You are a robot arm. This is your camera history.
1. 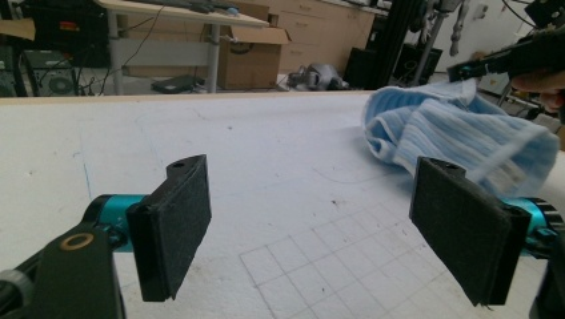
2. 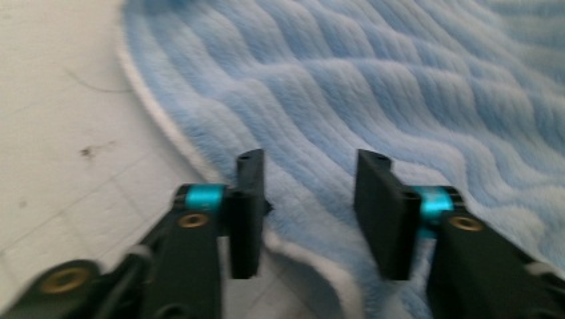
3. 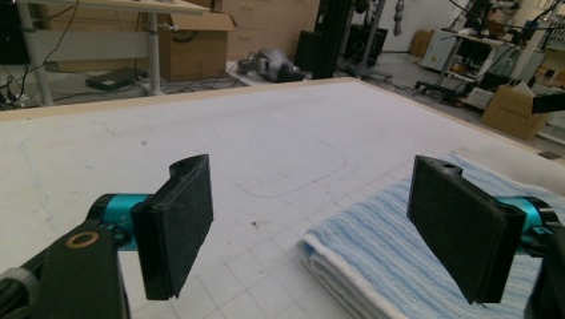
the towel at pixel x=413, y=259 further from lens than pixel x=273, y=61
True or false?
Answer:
false
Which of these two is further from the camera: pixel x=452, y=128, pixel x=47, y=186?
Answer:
pixel x=452, y=128
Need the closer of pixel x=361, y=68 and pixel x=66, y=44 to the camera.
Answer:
pixel x=66, y=44
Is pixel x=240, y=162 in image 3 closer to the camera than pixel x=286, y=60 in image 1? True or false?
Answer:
true
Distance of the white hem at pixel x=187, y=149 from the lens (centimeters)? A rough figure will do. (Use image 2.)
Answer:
10 centimeters
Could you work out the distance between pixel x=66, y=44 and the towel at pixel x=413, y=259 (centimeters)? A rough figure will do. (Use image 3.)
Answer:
184 centimeters
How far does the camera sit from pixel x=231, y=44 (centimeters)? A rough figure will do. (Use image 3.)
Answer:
263 centimeters
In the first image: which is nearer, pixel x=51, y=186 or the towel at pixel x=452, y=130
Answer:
pixel x=51, y=186
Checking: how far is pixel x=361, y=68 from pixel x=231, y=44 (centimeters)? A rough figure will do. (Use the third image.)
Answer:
158 centimeters
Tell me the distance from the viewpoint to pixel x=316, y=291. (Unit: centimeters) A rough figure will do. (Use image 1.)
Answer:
17 centimeters
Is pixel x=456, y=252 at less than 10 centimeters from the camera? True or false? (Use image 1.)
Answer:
true
